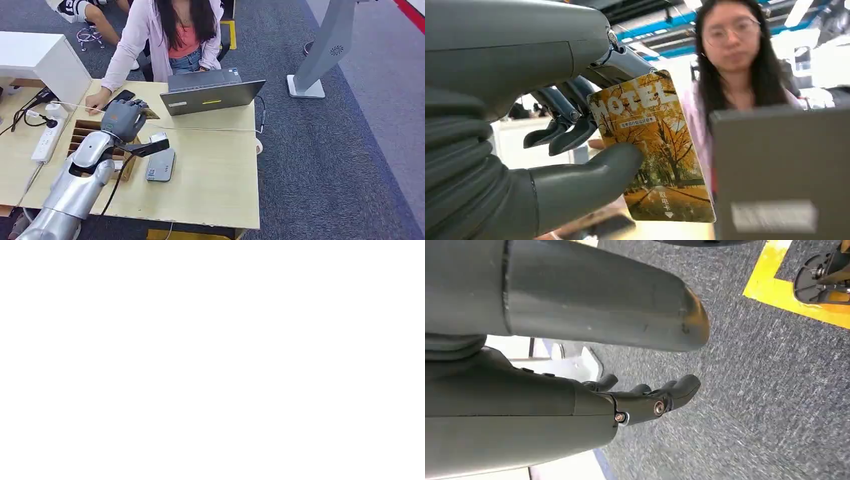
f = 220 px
The surface at <521, 123> and the surface at <518, 162> are 0.095 m apart.
The surface at <521, 123> is at a depth of 0.529 m.
The surface at <544, 156> has a depth from the camera of 0.566 m.
From the lens, the surface at <518, 162> is about 0.514 m away.
